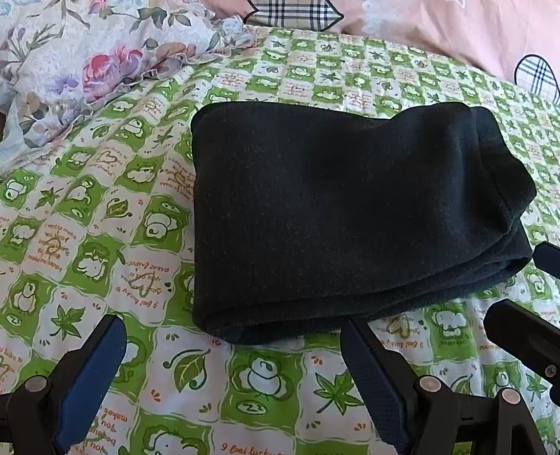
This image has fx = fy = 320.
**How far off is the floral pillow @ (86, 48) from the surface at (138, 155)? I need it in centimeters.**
17.6

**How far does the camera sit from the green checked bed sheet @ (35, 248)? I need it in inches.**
6.8

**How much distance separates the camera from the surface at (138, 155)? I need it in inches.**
10.3

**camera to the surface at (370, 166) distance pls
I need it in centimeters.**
17.9

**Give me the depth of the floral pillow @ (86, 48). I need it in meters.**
0.277

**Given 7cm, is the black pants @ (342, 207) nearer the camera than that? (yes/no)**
No.

